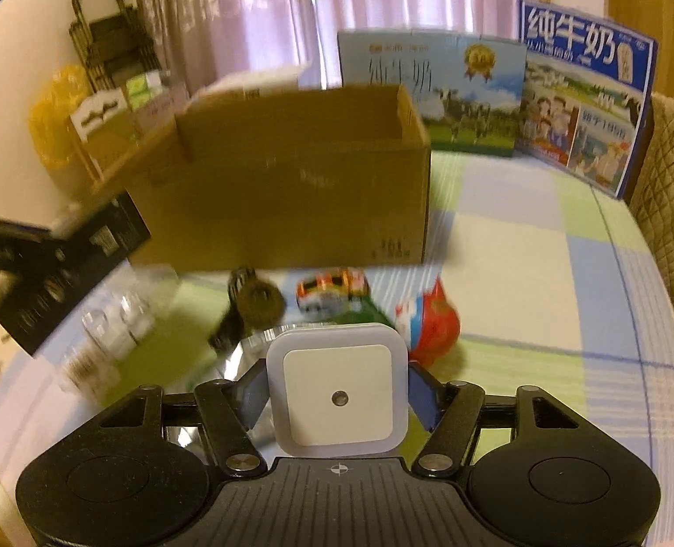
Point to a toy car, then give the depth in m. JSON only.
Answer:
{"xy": [331, 289], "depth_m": 0.282}

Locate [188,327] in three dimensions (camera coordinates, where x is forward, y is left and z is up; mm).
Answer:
(293, 144, -51)

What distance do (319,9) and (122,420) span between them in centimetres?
150.3

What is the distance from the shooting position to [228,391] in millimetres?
94

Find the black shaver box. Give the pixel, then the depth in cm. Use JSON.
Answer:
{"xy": [77, 267], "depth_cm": 15.3}

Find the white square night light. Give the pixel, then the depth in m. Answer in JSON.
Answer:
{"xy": [338, 394], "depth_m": 0.119}

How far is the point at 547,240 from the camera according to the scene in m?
0.323

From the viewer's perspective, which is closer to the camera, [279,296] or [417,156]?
[417,156]

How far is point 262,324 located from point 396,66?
0.388m

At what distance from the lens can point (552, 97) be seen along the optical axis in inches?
14.76

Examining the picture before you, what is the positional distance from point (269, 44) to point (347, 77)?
3.824ft

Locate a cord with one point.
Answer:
(261,304)

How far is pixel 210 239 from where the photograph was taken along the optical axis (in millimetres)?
301

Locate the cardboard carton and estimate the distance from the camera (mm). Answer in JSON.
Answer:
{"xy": [296, 192], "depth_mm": 260}

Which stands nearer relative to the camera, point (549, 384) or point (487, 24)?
point (549, 384)

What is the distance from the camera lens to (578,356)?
0.723 feet

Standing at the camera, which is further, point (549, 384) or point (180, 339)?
point (180, 339)

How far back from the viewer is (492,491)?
4.4 centimetres

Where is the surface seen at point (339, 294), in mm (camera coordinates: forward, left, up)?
(283, -2, -18)

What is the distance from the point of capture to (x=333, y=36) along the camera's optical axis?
113.2 cm

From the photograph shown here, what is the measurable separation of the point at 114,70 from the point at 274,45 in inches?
34.59

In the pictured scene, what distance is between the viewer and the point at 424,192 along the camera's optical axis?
253mm
